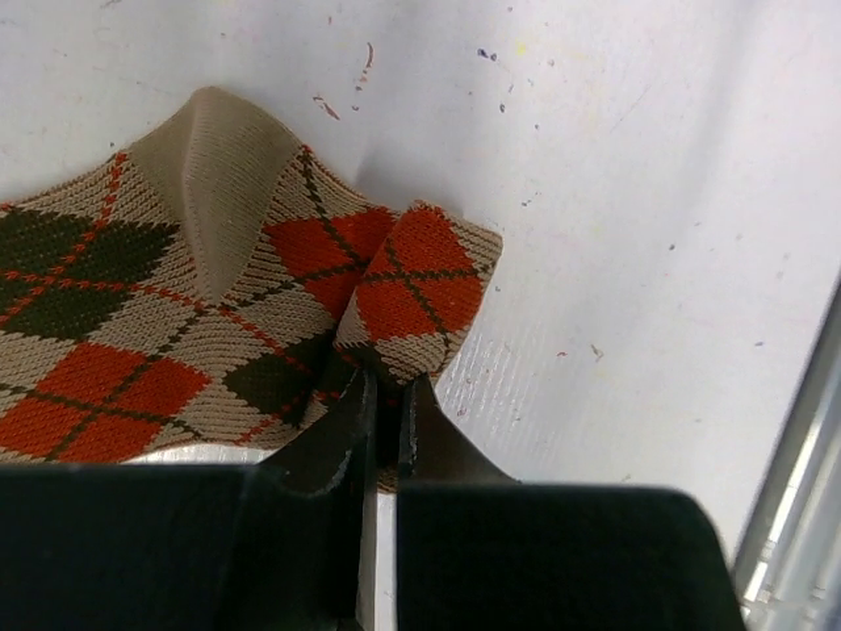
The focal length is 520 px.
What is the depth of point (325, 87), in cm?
14.6
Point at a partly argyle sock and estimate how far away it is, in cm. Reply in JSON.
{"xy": [200, 289], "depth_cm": 13.7}
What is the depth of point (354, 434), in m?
0.094
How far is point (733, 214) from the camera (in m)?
0.194
